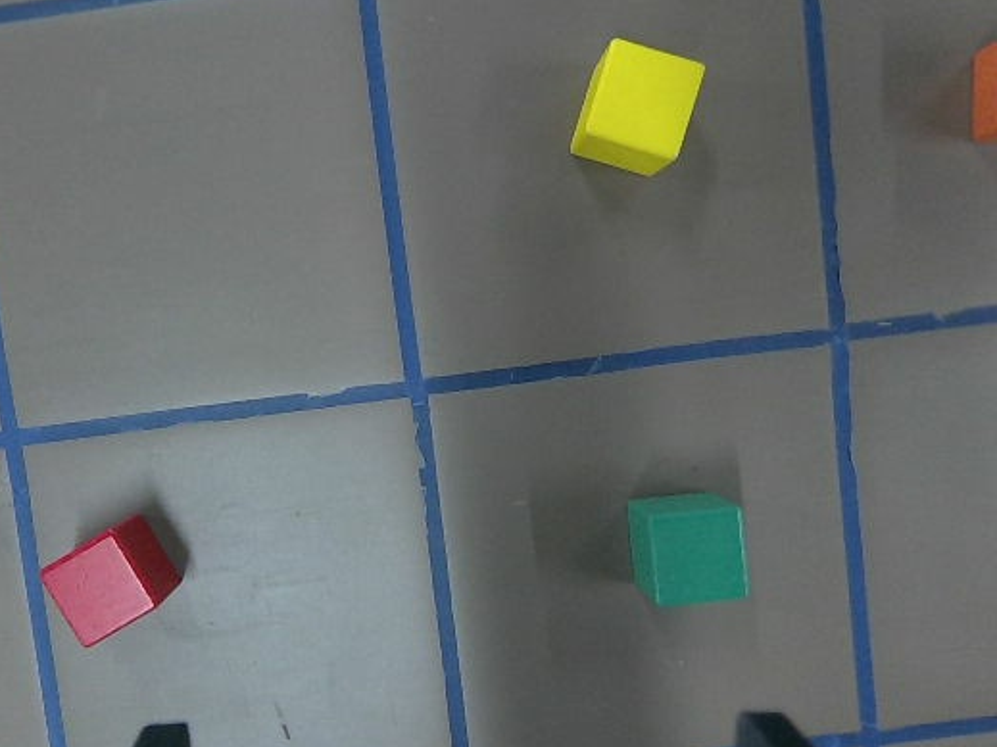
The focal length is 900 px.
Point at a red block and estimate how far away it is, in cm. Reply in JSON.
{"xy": [116, 578], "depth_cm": 47.2}
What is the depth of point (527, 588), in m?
0.522
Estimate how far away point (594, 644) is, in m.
0.525
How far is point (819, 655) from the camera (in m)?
0.522
